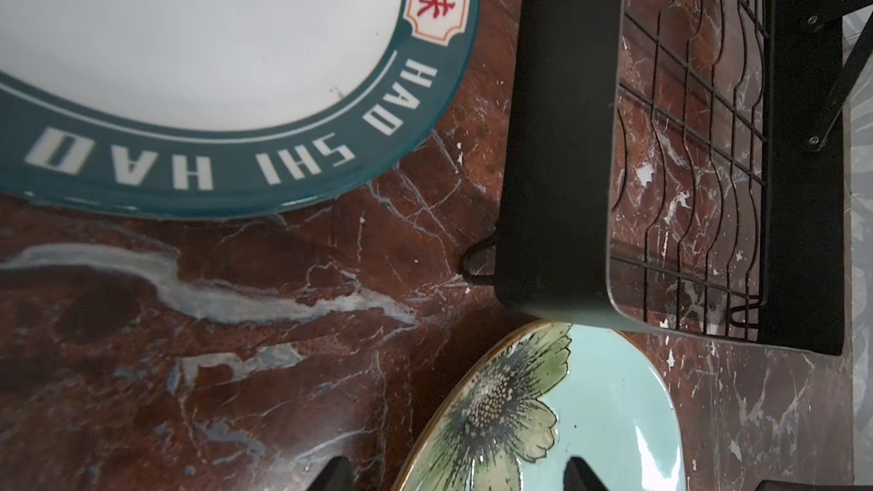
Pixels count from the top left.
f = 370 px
Input: As the image shows it, is the lettered-rim plate at (20, 142) left or right of the lettered plate at (160, 76)?
Output: left
Input: After a forward step of 3 centimeters, would the gripper's fingertips sit beyond the lettered plate at (160, 76)?
Output: nope
